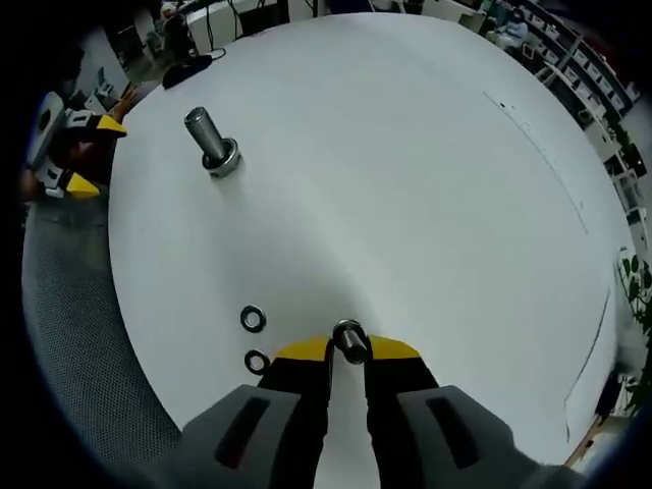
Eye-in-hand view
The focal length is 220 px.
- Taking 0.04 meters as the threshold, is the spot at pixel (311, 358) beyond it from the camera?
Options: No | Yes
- Yes
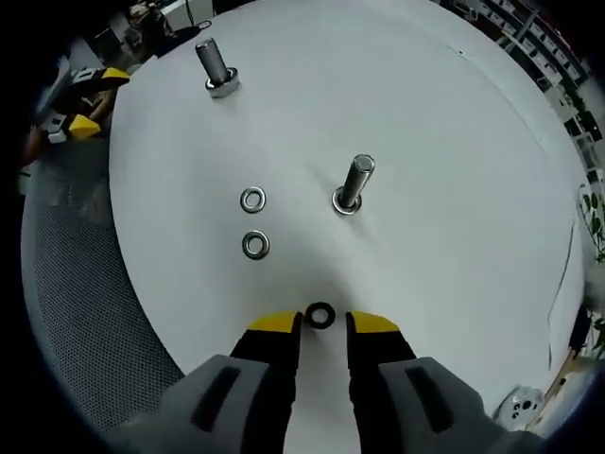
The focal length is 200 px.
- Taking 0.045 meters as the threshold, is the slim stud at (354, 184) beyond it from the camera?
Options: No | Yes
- Yes
